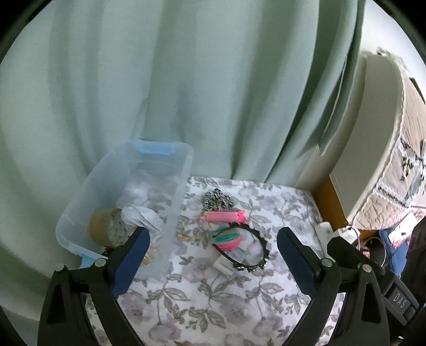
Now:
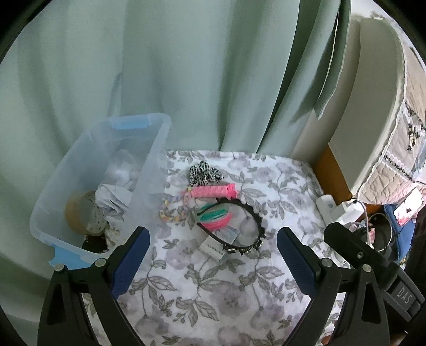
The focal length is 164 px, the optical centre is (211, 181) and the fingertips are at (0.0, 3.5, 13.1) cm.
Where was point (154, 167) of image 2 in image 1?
[176, 191]
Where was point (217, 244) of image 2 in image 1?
[228, 263]
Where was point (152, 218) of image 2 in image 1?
[171, 237]
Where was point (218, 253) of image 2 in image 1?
[229, 270]
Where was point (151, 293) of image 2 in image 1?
[167, 302]
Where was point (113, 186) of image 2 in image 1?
[141, 207]
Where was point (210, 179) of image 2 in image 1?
[223, 206]
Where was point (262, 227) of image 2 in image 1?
[267, 250]
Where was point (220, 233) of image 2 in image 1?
[231, 253]
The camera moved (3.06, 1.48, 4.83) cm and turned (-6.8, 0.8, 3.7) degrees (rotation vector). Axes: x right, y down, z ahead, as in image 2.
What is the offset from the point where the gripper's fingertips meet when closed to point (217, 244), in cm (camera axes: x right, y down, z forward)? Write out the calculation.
Match in image 1: (228, 263)
Lens distortion: too large to triangulate
Estimated depth ≈ 28.2 cm
Right of the camera ≈ 1.0 cm
Down from the camera ≈ 11.4 cm
Offset = (right, down, depth) - fingertips = (1.0, 11.4, 28.2) - (0.0, 3.5, 13.1) = (1.0, 7.9, 15.1) cm
Between the fingers? no
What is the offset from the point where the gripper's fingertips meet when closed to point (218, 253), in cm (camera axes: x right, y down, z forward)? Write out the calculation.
Match in image 1: (229, 270)
Lens distortion: too large to triangulate
Estimated depth ≈ 27.0 cm
Right of the camera ≈ 1.1 cm
Down from the camera ≈ 12.5 cm
Offset = (right, down, depth) - fingertips = (1.1, 12.5, 27.0) - (0.0, 3.5, 13.1) = (1.1, 9.0, 13.9) cm
Between the fingers? no
